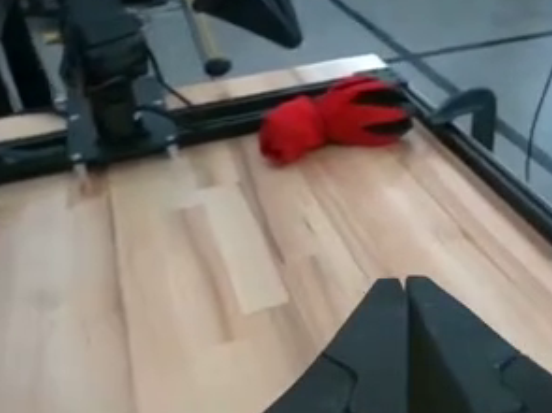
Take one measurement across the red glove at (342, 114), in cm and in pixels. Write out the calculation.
Physical size ~ 17.5 cm
Edges: (261, 130), (404, 103)
Size in pixels = sqrt((404 - 261)**2 + (130 - 103)**2) = 146 px
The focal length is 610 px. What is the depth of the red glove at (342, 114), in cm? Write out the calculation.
Depth = focal length * physical size / size in pixels = 610 * 17.5 / 146 = 73.1 cm
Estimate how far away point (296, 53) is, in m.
3.362
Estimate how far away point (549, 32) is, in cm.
352.9
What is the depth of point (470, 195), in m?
0.651
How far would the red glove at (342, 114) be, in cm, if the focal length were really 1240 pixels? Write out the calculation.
Depth = focal length * physical size / size in pixels = 1240 * 17.5 / 146 = 148.6 cm
